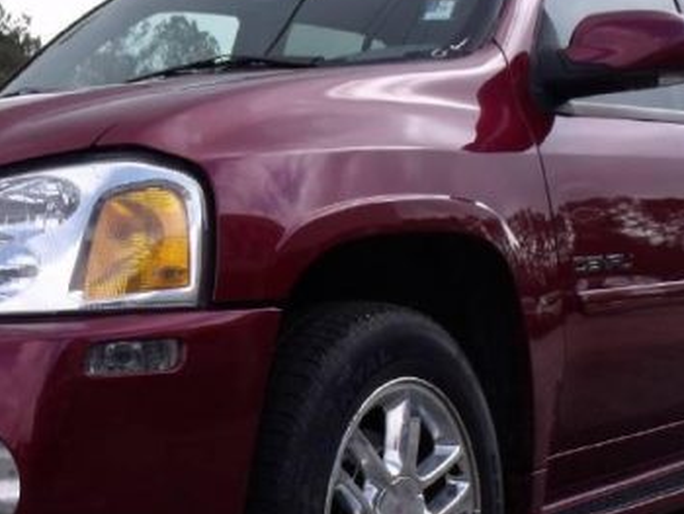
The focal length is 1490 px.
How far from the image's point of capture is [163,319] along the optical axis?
2301 mm

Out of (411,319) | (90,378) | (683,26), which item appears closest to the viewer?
(90,378)

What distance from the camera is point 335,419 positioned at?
2518 mm

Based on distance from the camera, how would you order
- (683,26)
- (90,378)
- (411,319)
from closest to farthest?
(90,378)
(411,319)
(683,26)

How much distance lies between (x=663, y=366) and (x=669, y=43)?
0.80m

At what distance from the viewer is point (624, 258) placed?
3.38 meters

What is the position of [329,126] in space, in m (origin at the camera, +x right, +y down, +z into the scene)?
(-0.02, -0.23, 2.67)

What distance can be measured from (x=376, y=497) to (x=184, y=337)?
57 centimetres

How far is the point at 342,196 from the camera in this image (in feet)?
8.57

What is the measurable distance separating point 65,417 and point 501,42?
146 cm

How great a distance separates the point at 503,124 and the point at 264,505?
3.49 ft

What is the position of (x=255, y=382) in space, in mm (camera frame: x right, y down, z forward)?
(-140, 201, 2388)

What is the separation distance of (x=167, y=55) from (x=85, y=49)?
45 cm

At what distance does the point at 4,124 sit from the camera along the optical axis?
2.52 meters

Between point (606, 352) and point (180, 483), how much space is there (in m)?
1.33

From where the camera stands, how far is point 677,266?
360 centimetres

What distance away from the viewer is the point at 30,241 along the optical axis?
7.69 feet

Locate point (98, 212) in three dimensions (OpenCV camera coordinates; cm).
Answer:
(-39, -7, 235)

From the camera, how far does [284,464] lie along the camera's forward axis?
241cm

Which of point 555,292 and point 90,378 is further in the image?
point 555,292

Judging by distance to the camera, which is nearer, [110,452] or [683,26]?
[110,452]

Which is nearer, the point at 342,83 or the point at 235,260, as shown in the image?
the point at 235,260

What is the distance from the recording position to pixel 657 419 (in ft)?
11.8
